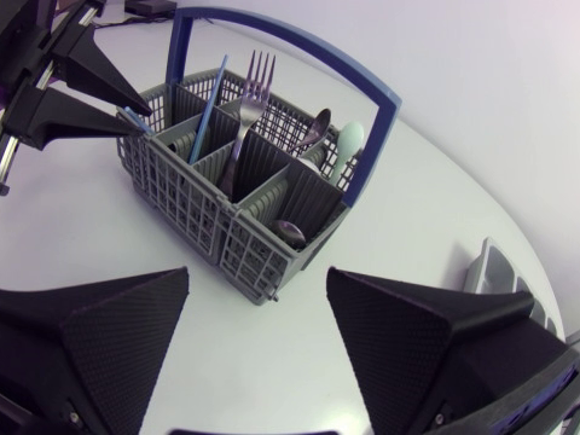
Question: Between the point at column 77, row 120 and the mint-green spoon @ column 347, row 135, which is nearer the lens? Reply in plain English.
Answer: Checking the mint-green spoon @ column 347, row 135 against the point at column 77, row 120, the one with less depth is the point at column 77, row 120.

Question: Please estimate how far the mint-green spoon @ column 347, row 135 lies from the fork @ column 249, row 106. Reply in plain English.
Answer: The distance from the mint-green spoon @ column 347, row 135 to the fork @ column 249, row 106 is 10cm.

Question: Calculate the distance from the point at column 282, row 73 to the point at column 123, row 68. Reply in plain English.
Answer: Taking depth into account, the point at column 282, row 73 and the point at column 123, row 68 are 37cm apart.

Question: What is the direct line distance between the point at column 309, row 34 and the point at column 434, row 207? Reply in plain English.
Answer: The estimated distance from the point at column 434, row 207 to the point at column 309, row 34 is 40cm.

